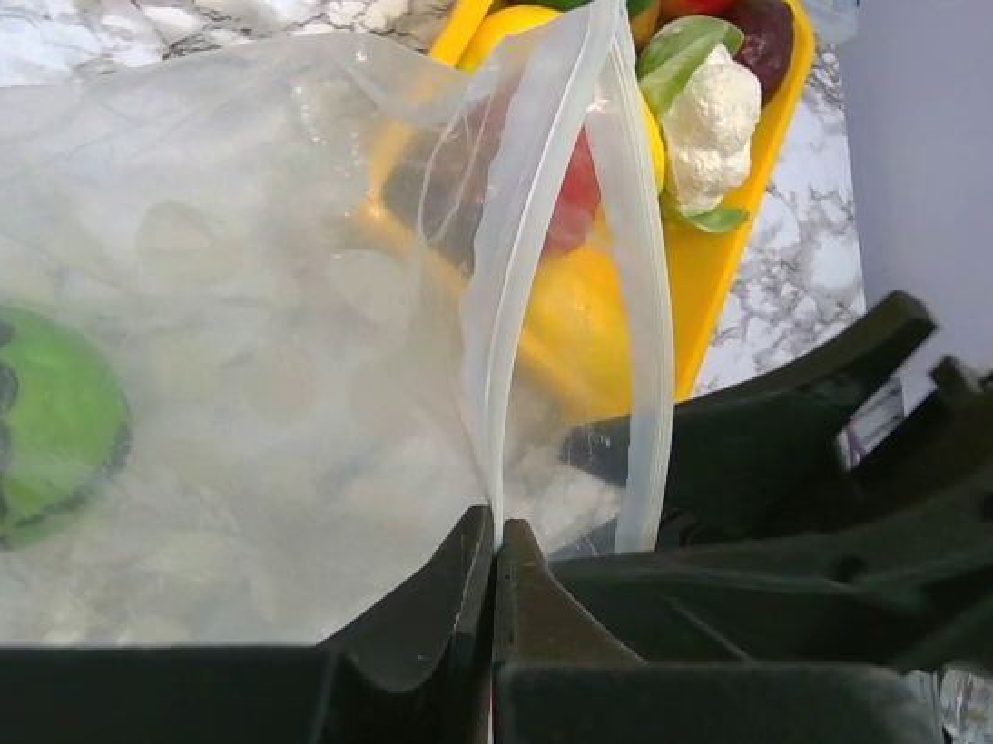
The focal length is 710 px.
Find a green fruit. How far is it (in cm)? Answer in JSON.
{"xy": [33, 407], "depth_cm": 28.9}
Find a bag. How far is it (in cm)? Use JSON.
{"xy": [291, 300], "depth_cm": 35.2}
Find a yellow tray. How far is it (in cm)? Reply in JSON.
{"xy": [703, 262], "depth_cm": 49.1}
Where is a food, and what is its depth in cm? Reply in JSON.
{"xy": [703, 95], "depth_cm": 41.0}
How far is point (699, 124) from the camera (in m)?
0.419
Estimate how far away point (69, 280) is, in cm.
29.7
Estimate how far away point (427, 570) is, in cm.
10.9
